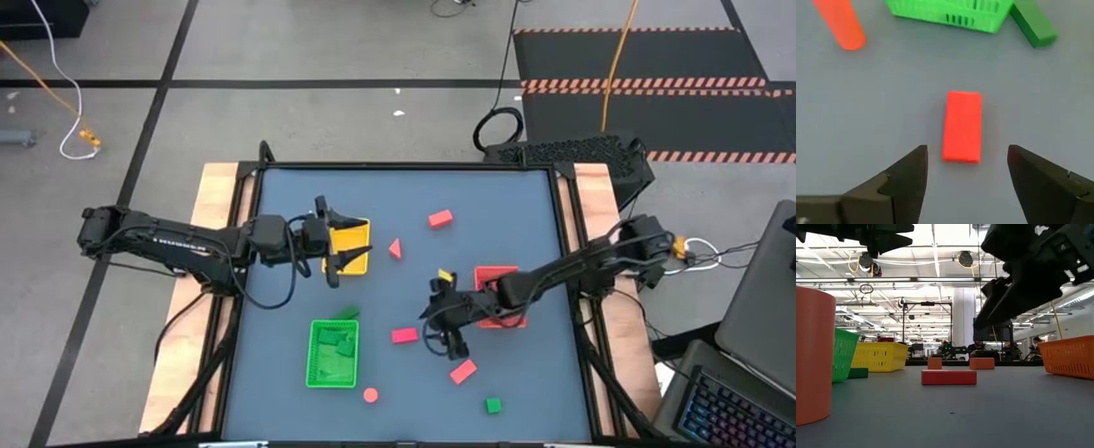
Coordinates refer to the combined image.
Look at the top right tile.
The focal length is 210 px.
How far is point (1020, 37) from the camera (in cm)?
23.3
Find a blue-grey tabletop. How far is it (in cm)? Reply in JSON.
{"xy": [869, 103], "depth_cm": 19.8}
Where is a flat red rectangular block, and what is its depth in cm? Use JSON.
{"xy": [962, 126], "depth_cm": 16.9}
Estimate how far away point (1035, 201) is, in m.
0.079
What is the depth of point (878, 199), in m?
0.054
